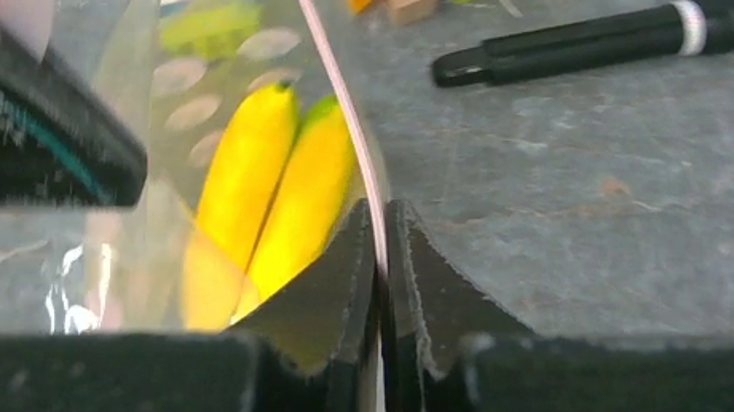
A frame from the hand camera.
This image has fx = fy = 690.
Tell me if the marker at [730, 18] is further right than the fingers. (yes/no)
Yes.
Does the bag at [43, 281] lie left or right of the jaws?
Left.
Report the distance the bag lies ahead of the fingertips along the gripper's heading.
11.4 cm.
What is the forward (approach-axis) distance from the jaw tips to the marker at [730, 18]?
25.6 cm.
